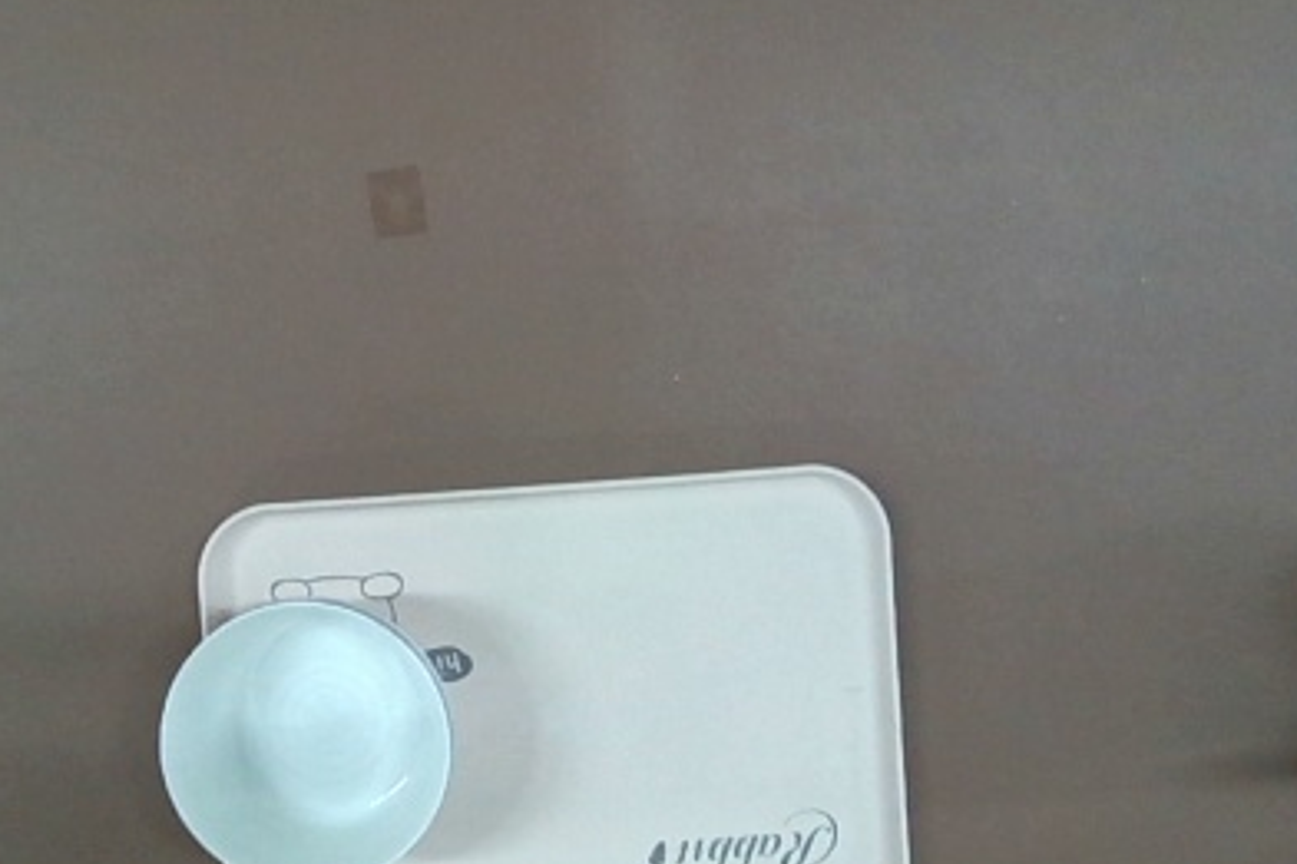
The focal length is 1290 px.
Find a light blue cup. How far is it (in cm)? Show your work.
Position in the image: (302, 726)
Edge pixels: (160, 746), (448, 746)
Span in pixels = 448 − 160 = 288 px
Actual span ≈ 11.7 cm
Depth = focal length × actual span ÷ span in pixels = 1290 × 11.7 ÷ 288 = 52.4 cm
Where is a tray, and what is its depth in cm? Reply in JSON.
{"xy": [663, 653], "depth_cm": 57.4}
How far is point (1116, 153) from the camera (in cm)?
56.1
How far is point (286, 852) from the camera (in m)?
0.54
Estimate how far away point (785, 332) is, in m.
0.57
